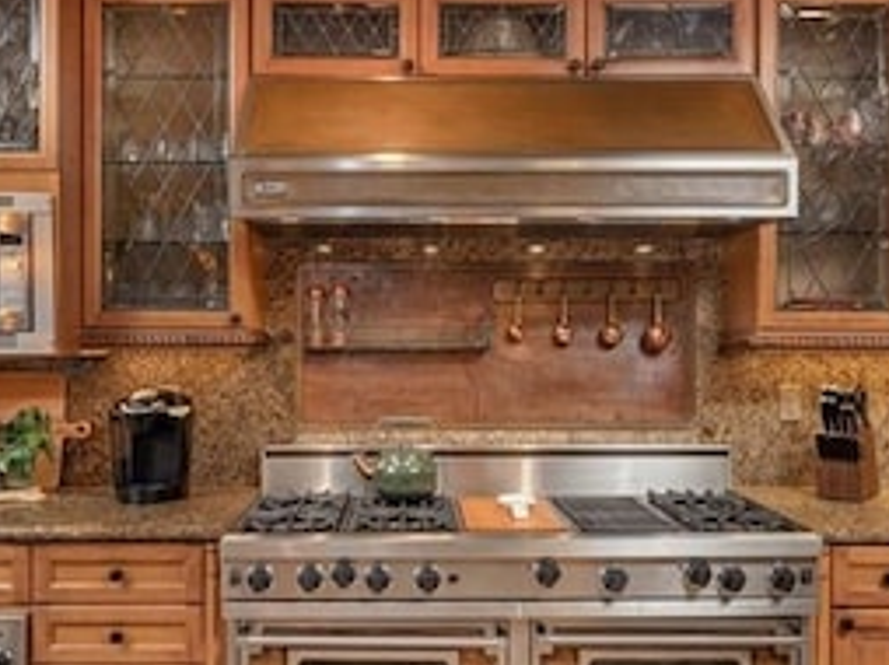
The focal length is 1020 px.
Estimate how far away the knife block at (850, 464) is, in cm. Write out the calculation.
Opposite edges: (846, 436), (846, 504)
True size: about 20.3 cm
Size in pixels = 504 - 436 = 68 px
Distance = focal length * true size / size in pixels = 1020 * 20.3 / 68 = 304.5 cm
